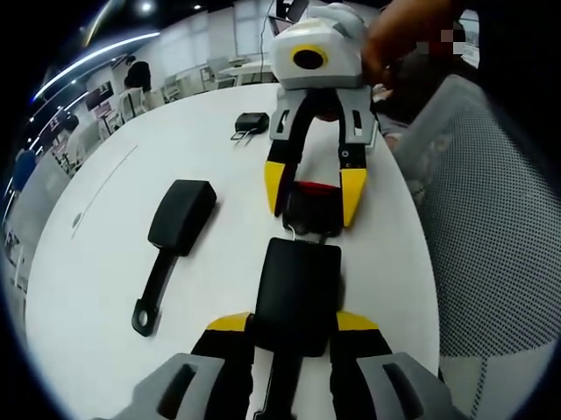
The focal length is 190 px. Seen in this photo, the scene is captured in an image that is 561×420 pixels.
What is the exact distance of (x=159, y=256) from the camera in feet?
0.458

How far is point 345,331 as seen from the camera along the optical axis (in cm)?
8.2

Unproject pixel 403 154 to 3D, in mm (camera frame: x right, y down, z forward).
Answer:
(182, -110, 239)

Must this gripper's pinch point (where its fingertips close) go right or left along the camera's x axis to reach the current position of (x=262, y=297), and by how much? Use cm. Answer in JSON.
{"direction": "left", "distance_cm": 2.0}

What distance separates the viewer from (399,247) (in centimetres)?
15.0

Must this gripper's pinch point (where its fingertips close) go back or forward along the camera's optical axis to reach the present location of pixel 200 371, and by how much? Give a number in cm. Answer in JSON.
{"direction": "back", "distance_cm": 7.0}

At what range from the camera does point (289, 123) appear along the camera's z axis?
0.517 ft

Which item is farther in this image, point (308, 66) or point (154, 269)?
point (154, 269)

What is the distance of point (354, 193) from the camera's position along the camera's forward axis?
0.466 feet

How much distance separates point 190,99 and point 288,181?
0.684 meters

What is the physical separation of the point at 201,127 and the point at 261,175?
0.233 m

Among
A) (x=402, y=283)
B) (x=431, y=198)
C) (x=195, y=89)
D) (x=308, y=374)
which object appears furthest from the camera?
(x=195, y=89)

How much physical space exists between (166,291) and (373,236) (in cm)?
19.4

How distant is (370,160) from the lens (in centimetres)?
22.6

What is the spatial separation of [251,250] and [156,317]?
0.355 ft

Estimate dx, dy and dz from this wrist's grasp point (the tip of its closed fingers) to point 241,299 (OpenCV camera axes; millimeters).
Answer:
(-40, -1, 14)

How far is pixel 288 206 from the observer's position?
157 mm

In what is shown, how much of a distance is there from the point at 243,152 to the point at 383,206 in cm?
19.4

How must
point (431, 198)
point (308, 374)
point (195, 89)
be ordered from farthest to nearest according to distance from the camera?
point (195, 89) > point (431, 198) > point (308, 374)

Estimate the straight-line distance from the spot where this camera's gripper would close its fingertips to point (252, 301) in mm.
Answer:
34

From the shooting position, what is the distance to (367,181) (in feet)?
0.661

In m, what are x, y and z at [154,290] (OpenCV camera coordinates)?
(-0.119, 0.059, 0.125)

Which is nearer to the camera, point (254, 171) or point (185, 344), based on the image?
point (185, 344)

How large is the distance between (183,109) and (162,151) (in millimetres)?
297

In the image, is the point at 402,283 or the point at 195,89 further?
the point at 195,89

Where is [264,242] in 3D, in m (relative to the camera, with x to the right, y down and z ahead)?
(-0.021, 0.017, 0.158)

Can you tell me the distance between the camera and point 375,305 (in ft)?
0.401
